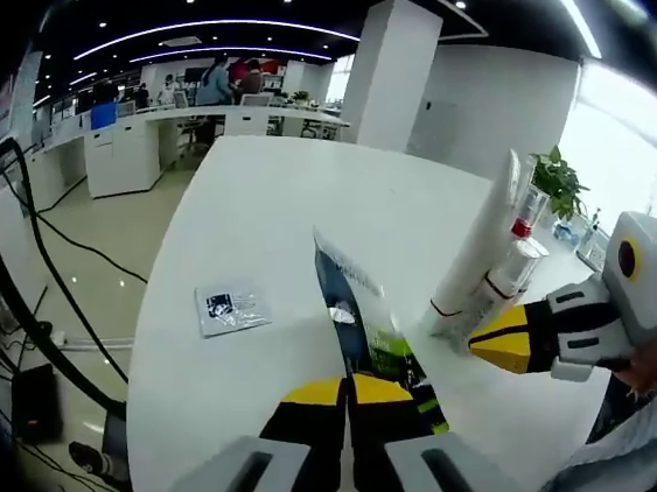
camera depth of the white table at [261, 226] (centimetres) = 32.2
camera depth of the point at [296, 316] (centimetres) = 21.1
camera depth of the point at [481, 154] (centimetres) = 218.7
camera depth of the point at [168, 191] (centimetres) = 185.1
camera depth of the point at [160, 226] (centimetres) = 142.0
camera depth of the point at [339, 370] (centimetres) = 17.3
